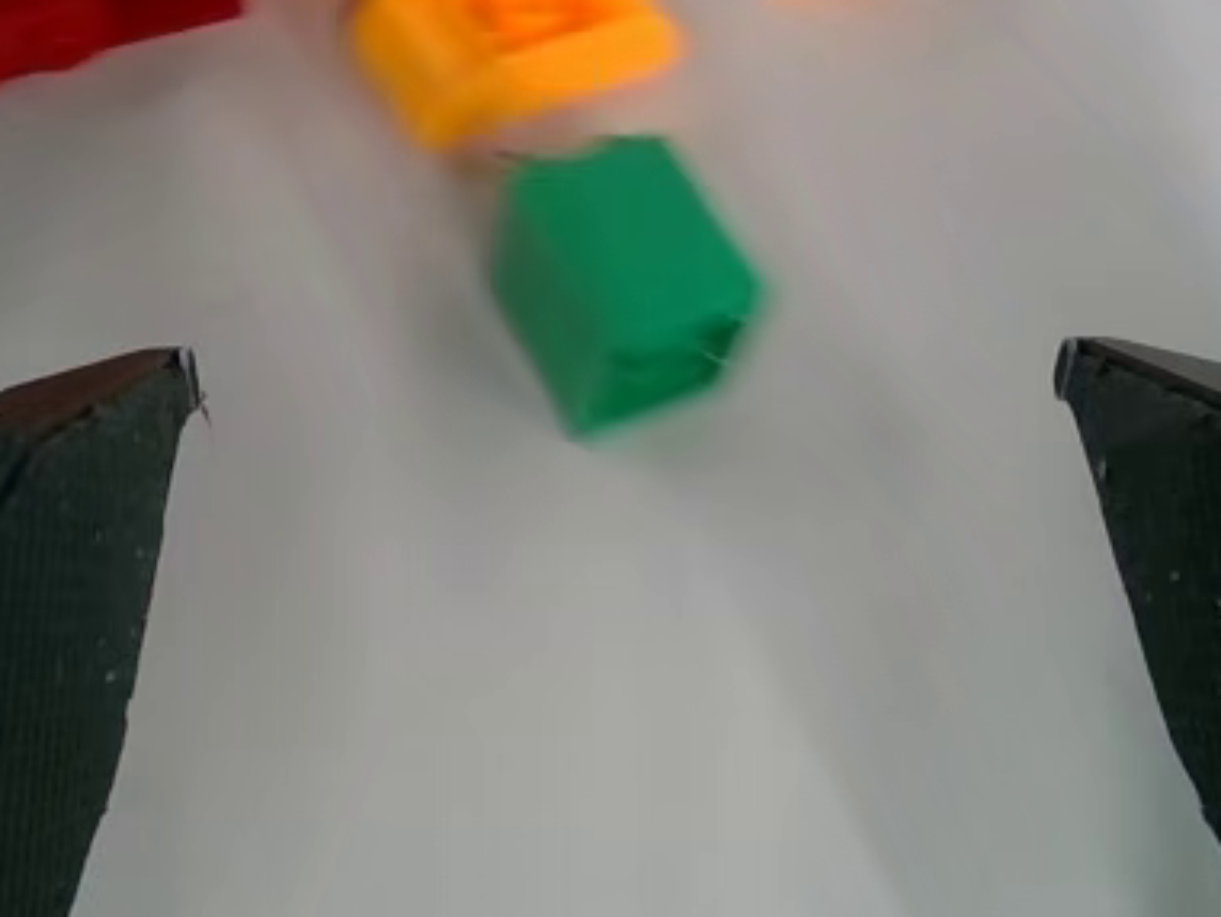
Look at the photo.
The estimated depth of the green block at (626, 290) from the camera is 0.200 m.
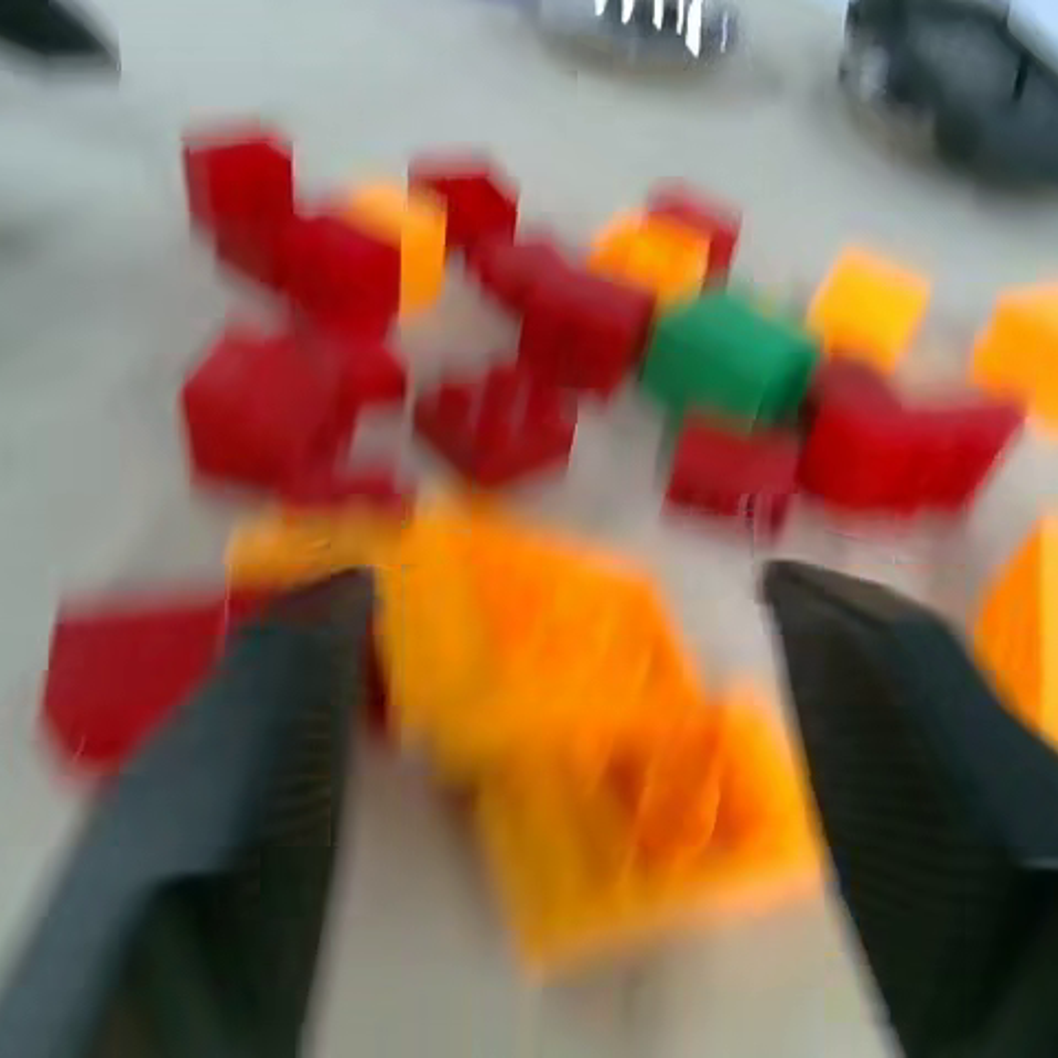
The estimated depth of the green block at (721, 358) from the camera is 0.237 m.
